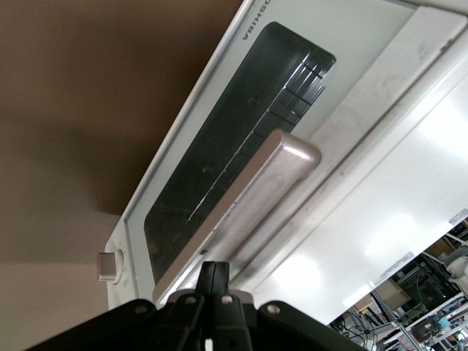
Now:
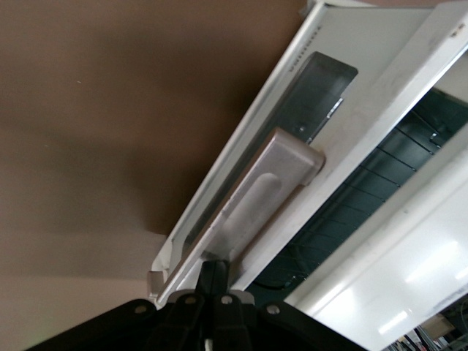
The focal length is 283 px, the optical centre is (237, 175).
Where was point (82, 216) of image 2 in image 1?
[20, 195]
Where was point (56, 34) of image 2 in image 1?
out of view
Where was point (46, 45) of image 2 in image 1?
out of view
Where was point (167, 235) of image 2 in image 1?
[120, 215]
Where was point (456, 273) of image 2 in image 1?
[400, 241]
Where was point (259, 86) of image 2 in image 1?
[211, 54]
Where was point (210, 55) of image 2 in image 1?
[154, 15]
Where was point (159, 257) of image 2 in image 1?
[112, 237]
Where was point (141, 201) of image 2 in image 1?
[88, 179]
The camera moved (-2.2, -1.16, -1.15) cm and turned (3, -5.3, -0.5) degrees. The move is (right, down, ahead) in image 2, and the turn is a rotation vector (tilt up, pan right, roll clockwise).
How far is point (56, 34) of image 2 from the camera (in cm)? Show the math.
In image 1: out of view, so can't triangulate
Estimated depth ≈ 21.0 cm
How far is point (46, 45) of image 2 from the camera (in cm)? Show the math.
In image 1: out of view, so can't triangulate
Estimated depth ≈ 21.2 cm
